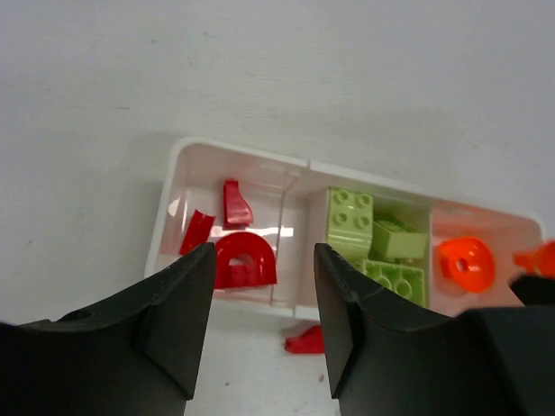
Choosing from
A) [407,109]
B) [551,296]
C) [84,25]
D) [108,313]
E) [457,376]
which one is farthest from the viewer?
[407,109]

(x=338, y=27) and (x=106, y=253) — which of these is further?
(x=338, y=27)

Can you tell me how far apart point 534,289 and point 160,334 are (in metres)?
0.203

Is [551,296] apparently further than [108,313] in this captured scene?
Yes

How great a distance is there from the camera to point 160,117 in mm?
275

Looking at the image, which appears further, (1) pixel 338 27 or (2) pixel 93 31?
(1) pixel 338 27

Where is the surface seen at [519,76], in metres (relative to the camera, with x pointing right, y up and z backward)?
(0.279, 0.152, -0.398)

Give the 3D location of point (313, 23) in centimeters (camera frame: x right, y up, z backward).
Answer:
(3.5, 17.6, -33.7)

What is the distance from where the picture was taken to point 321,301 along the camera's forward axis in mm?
133

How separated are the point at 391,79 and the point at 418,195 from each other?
15.3cm

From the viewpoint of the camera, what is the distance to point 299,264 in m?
0.273

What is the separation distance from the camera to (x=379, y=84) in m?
0.341

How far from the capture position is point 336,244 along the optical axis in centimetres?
24.0

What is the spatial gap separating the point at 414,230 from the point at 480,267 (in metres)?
0.078

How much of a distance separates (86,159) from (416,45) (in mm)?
334

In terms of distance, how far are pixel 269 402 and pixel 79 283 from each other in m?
0.154

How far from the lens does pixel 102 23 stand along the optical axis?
11.06 inches

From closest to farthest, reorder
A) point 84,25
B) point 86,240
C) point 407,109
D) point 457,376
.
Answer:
point 457,376
point 86,240
point 84,25
point 407,109

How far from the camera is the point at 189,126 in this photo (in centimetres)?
28.0

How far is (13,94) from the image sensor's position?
25.1 cm

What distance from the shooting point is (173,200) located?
0.711 ft

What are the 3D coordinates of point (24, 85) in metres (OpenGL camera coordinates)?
(-0.181, 0.088, -0.254)

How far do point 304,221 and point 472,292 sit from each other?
5.94 inches
